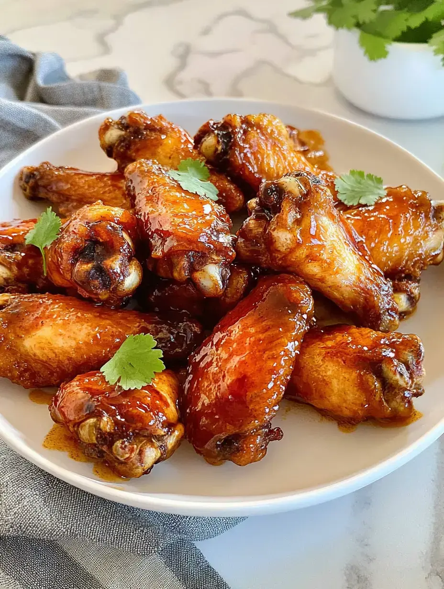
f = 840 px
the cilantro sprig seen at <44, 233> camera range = 17 in.
